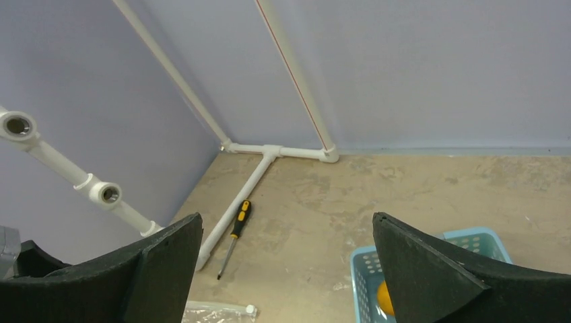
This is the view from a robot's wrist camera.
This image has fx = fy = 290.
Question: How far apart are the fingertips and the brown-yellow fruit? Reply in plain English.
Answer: The straight-line distance between the gripper tips and the brown-yellow fruit is 14.4 inches.

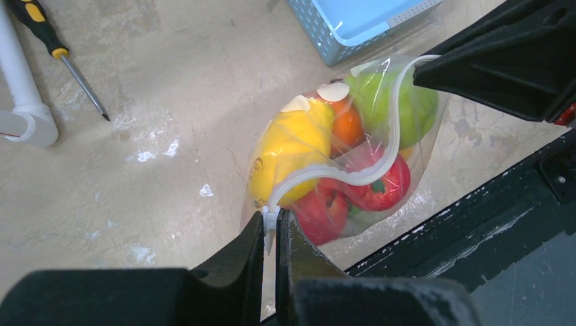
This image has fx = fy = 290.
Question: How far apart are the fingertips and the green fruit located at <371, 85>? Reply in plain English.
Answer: The straight-line distance between the gripper tips and the green fruit located at <371, 85> is 5.7 inches.

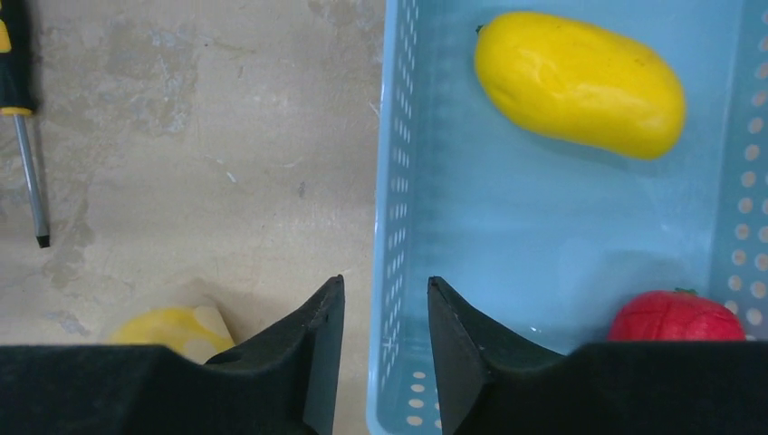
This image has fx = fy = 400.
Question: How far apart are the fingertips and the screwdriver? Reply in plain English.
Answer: The straight-line distance between the gripper tips and the screwdriver is 13.4 inches.

